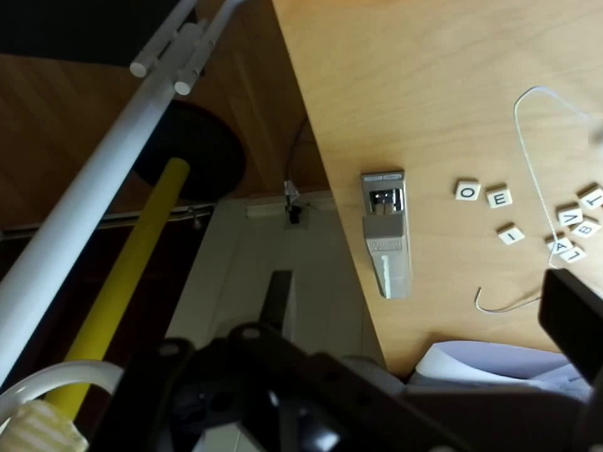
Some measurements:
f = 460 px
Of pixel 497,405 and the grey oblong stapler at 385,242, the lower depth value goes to pixel 497,405.
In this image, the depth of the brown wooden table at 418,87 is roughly 33.5cm.
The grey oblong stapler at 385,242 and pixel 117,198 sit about 145.1cm from each other.
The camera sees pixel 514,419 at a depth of 8.5cm.
